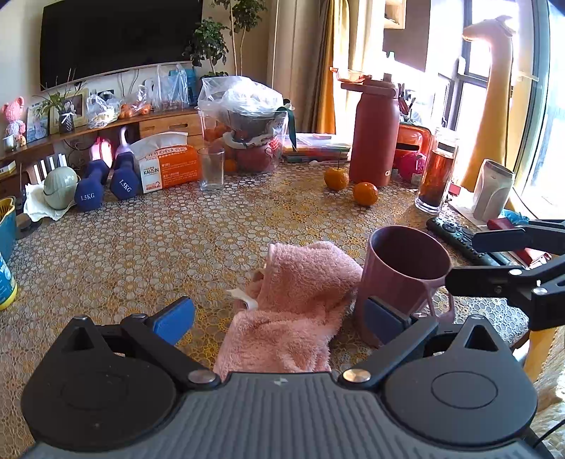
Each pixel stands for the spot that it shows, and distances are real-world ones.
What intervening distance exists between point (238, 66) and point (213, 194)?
5.170 feet

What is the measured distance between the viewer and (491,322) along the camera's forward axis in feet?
0.852

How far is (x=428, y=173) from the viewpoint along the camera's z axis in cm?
47.5

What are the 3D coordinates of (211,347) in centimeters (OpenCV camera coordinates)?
(-6.6, 10.9, 23.6)

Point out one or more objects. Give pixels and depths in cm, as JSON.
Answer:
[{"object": "pink cloth", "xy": [297, 304], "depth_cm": 23.7}]

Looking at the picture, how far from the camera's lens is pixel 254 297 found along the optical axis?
24.3cm

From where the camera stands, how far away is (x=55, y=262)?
0.991 feet

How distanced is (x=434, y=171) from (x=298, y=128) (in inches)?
58.19

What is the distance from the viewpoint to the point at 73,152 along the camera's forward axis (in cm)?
142.9

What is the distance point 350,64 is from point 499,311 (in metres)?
1.733

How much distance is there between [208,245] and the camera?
369mm

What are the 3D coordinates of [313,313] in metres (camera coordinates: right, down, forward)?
(0.032, 0.072, 0.239)

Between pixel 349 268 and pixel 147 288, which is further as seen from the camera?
pixel 147 288

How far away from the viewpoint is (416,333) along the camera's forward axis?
0.075 metres

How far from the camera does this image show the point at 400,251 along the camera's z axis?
9.60 inches

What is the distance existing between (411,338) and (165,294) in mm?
278

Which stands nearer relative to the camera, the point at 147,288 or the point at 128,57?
the point at 147,288

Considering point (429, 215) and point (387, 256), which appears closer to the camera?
point (387, 256)
